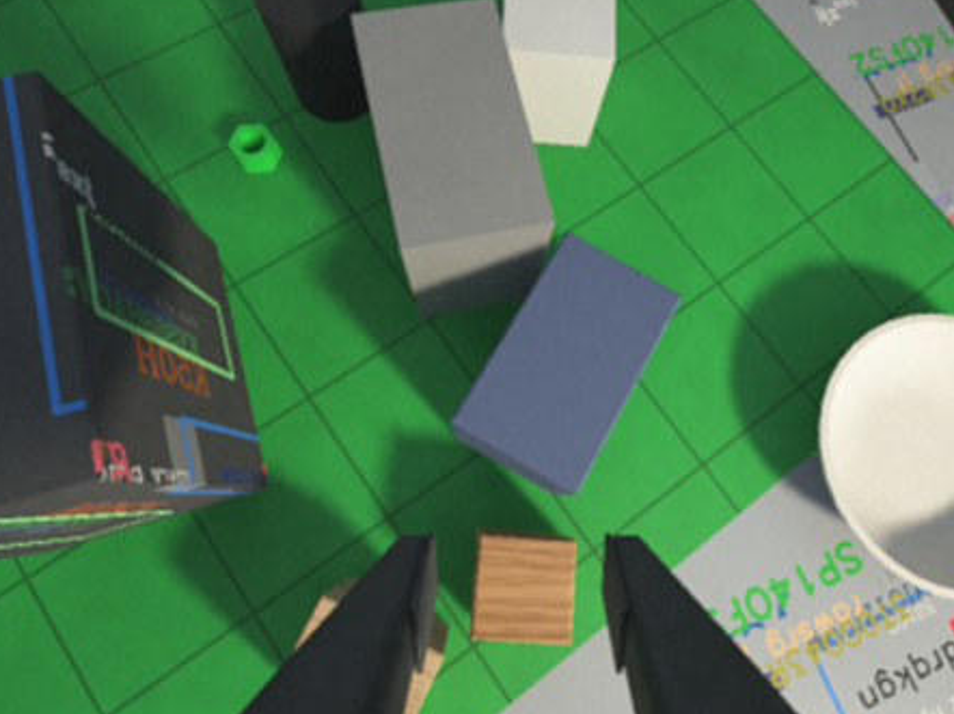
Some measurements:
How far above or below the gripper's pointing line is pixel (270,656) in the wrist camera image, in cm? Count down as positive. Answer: +9.1
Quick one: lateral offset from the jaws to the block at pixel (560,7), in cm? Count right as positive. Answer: +1.4
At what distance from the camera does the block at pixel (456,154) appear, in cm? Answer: 16.7
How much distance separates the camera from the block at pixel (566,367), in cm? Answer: 16.7
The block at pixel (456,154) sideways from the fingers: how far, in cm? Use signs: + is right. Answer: -1.9
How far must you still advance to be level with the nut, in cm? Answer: 16.4
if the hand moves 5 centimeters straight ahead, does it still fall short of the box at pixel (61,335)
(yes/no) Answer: No
